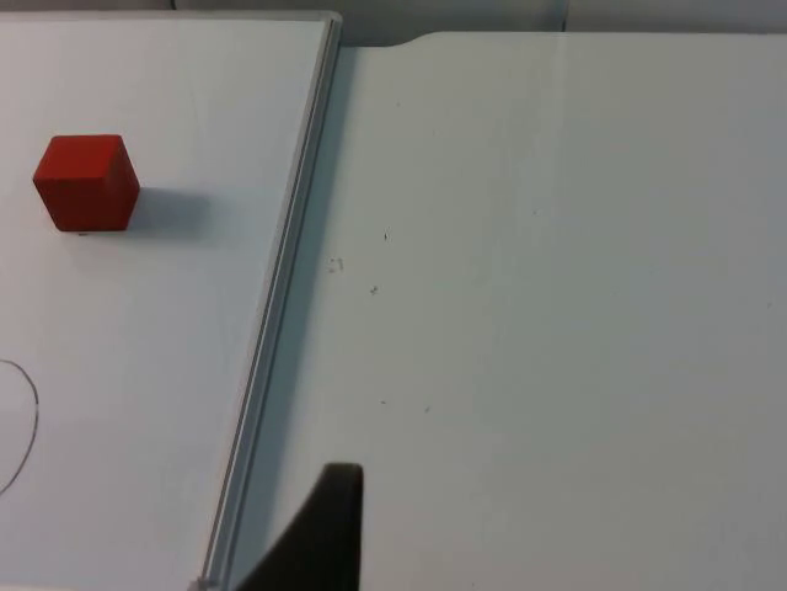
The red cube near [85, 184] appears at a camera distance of 519 mm.
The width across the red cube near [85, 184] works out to 71 mm.
